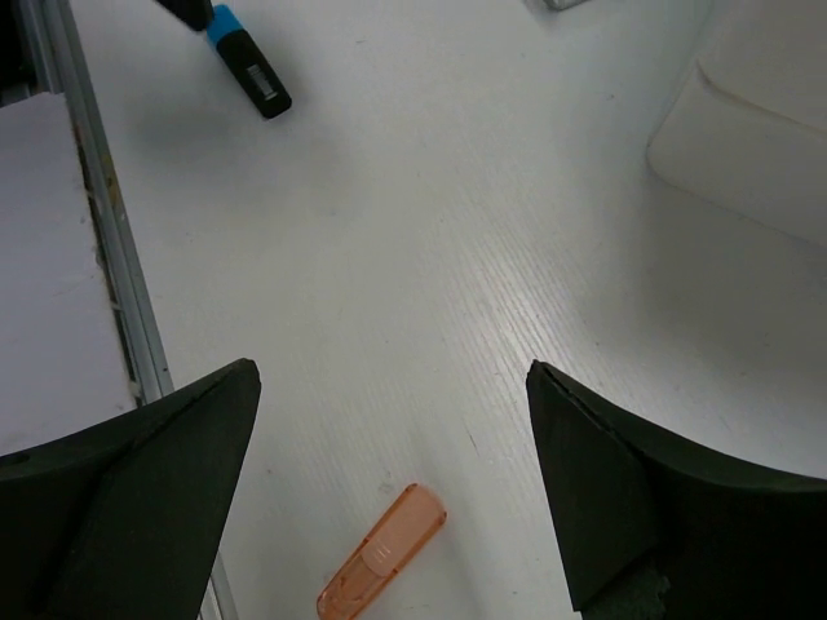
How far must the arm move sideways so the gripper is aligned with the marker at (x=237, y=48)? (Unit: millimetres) 126 mm to the left.
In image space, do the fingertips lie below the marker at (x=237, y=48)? Yes.
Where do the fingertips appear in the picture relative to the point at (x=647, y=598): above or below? Above.
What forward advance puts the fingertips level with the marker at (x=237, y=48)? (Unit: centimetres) About 30.5 cm.
